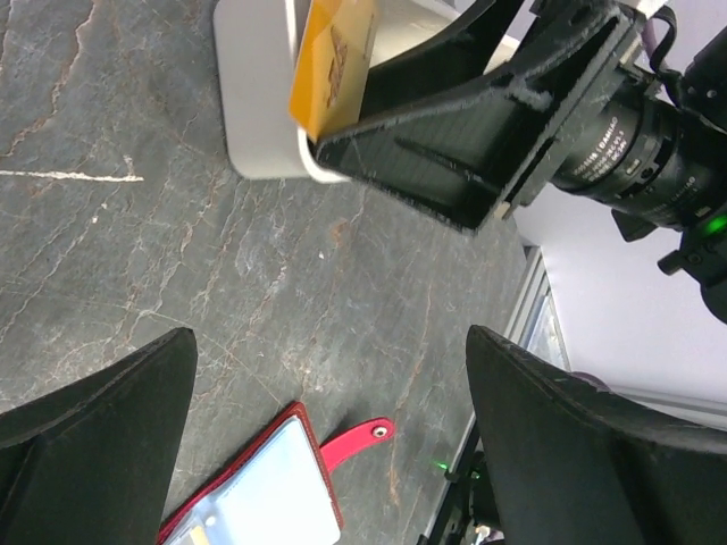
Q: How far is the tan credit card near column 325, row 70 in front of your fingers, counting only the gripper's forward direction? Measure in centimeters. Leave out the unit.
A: 11.2
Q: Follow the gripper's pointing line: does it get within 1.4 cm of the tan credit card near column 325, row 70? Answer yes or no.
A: no
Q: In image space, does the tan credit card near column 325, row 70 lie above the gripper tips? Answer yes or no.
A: yes
